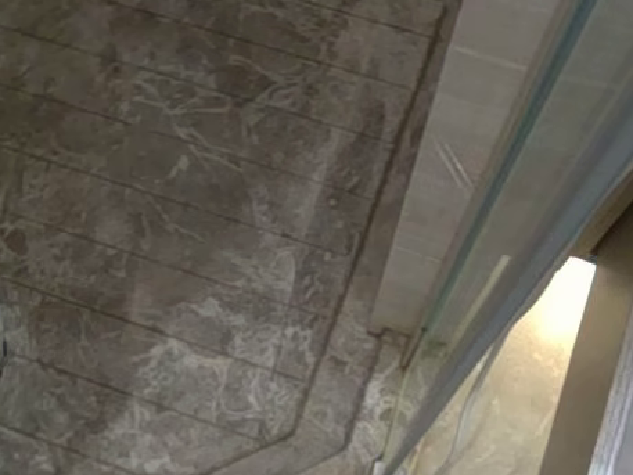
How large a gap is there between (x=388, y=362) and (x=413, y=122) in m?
0.267

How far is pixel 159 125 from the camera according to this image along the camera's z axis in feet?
3.355

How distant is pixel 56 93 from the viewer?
102.7 centimetres

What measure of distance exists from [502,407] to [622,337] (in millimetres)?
342

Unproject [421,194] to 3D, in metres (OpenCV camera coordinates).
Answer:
(0.076, -0.030, 0.673)

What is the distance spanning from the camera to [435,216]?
693mm

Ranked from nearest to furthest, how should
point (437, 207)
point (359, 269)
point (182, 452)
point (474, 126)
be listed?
point (474, 126), point (437, 207), point (182, 452), point (359, 269)

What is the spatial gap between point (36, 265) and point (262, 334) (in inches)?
9.81

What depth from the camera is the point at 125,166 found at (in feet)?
3.273

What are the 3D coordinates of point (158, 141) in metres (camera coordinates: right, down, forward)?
(-0.176, -0.105, 1.014)

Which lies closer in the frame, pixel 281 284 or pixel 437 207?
pixel 437 207

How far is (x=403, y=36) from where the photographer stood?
110.1 cm

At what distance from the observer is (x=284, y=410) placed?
90.3 cm

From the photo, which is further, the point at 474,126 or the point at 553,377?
the point at 553,377

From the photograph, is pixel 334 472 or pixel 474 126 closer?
pixel 474 126

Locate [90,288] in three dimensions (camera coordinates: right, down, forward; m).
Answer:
(-0.237, 0.054, 0.936)

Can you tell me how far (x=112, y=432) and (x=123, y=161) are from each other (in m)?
0.303

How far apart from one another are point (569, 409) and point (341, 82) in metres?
0.545

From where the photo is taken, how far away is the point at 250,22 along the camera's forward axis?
1.089 metres

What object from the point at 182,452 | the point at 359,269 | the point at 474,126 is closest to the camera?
the point at 474,126

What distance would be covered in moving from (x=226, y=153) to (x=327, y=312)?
0.704 feet

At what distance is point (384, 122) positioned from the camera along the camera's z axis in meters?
1.051

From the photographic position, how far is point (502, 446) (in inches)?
36.25
